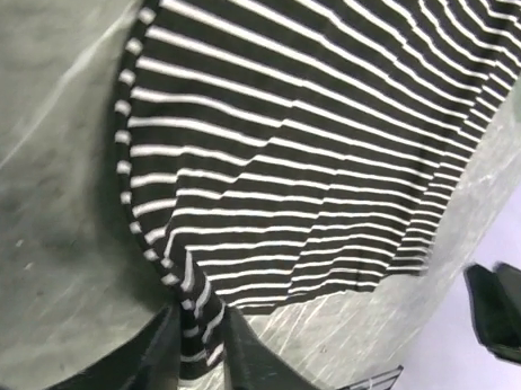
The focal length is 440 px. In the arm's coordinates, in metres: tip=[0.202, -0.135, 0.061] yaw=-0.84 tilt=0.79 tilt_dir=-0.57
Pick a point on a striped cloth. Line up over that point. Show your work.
Striped cloth: at (300, 125)
Where the gripper would land: (113, 243)
Gap right in the image ≈ 0.109 m
Gap up in the image ≈ 0.020 m
Image right, in the arm's axes = (cos(yaw), sin(yaw)) = (cos(-0.84), sin(-0.84)) = (0.667, -0.745)
Image up, in the arm's axes = (-sin(yaw), cos(yaw)) = (0.745, 0.667)
Move = gap right × image right + gap up × image up = 0.109 × (0.667, -0.745) + 0.020 × (0.745, 0.667) = (0.088, -0.068) m
New position = tip + move = (0.202, -0.135) + (0.088, -0.068) = (0.290, -0.203) m
Length of the move = √(0.088² + (-0.068)²) = 0.111 m
Lined up to begin with (within 0.02 m)? 0.111 ≥ 0.02, so no
